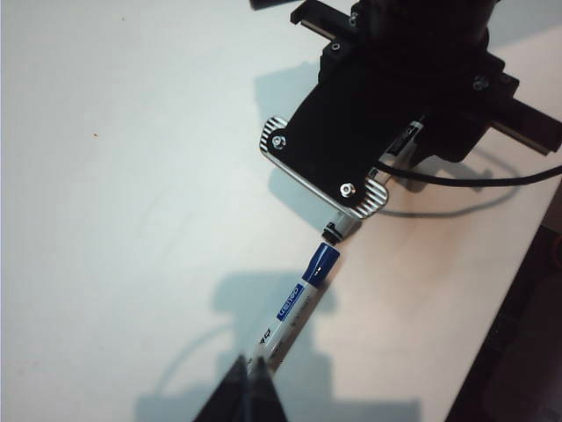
From the viewpoint of this photo, pixel column 292, row 347 is 29.1 centimetres away.
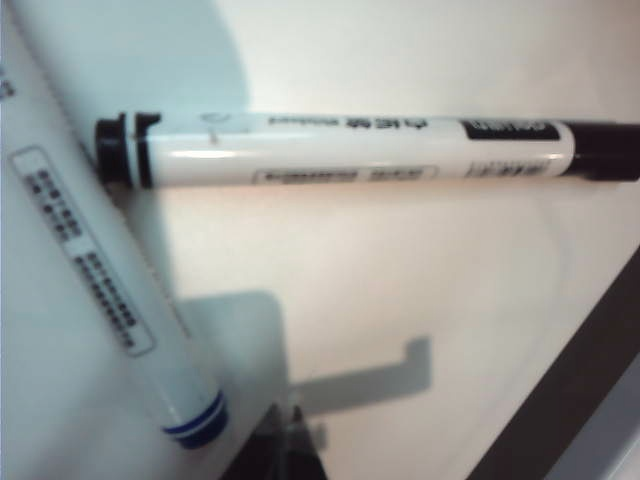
From the viewpoint of this photo, pixel column 500, row 178 is 13.1 centimetres away.
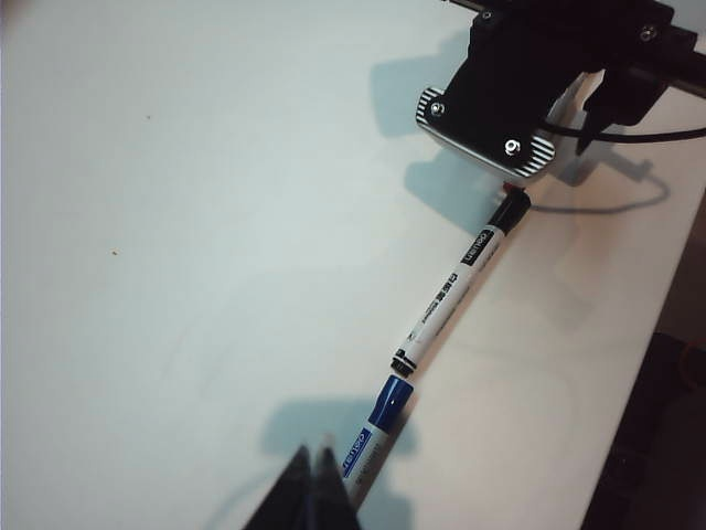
From the viewpoint of this photo, pixel column 655, row 221 is 33.1 centimetres away.
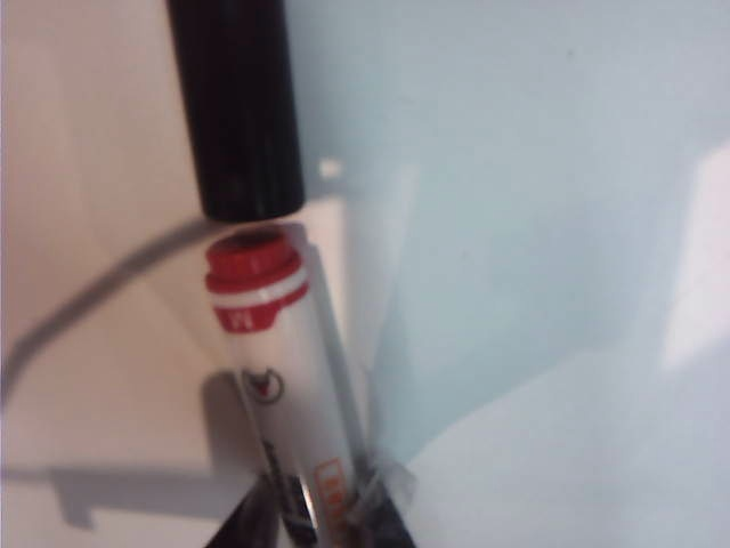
From the viewpoint of this photo, pixel column 427, row 179 is 8.2 centimetres away.
